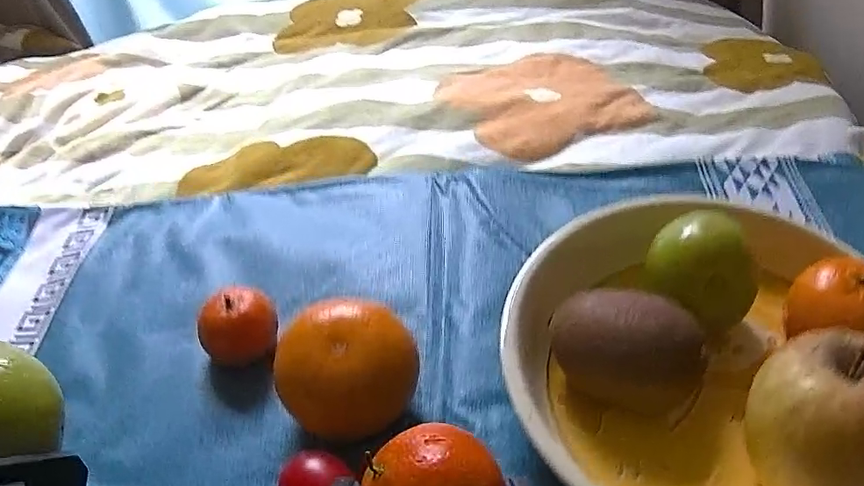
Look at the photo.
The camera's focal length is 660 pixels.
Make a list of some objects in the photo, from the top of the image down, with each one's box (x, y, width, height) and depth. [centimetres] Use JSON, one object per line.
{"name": "brown kiwi", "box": [550, 289, 156, 121], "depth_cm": 24.3}
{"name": "large orange fruit", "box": [274, 298, 145, 144], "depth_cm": 24.4}

